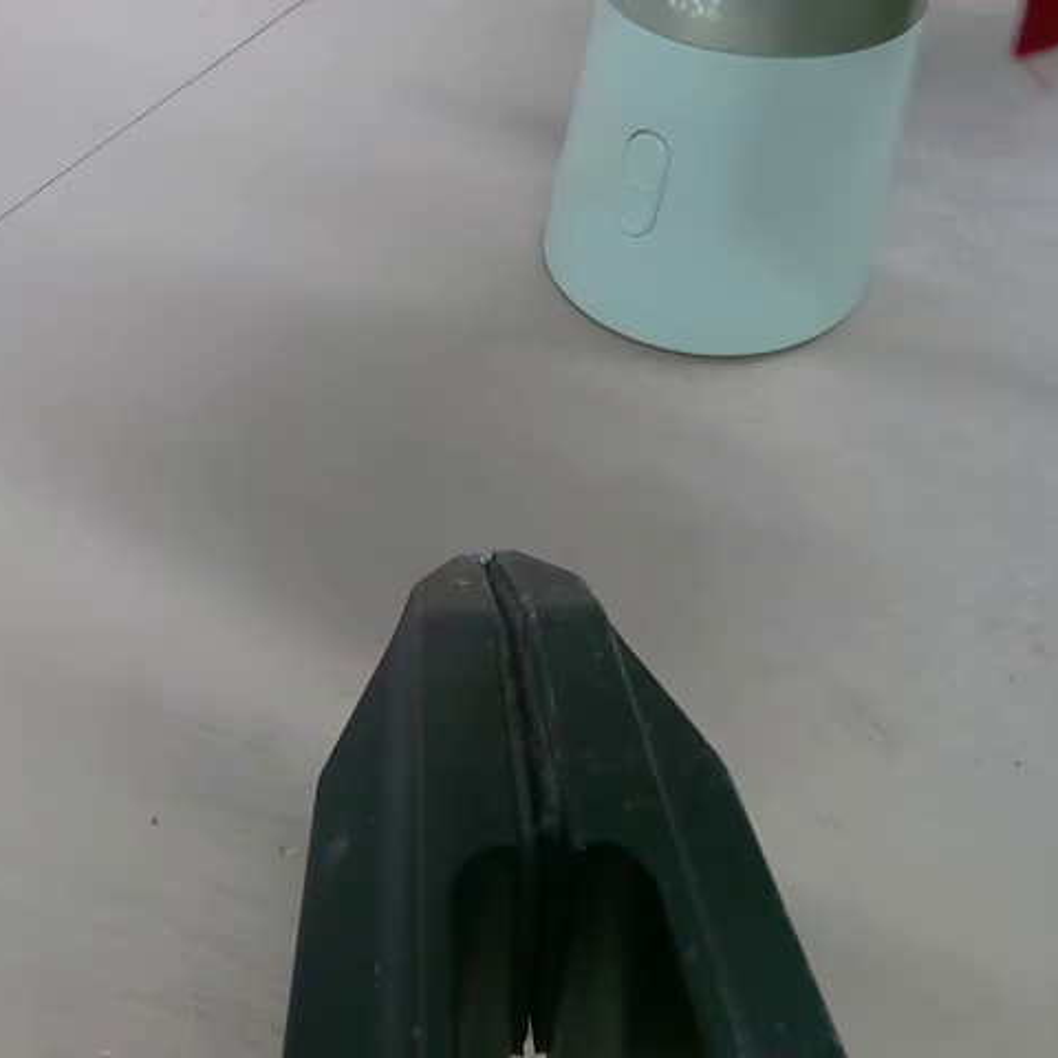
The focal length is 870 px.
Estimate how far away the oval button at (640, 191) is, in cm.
17.1
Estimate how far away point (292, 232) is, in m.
0.233
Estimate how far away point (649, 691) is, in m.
0.069
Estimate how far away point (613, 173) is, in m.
0.186
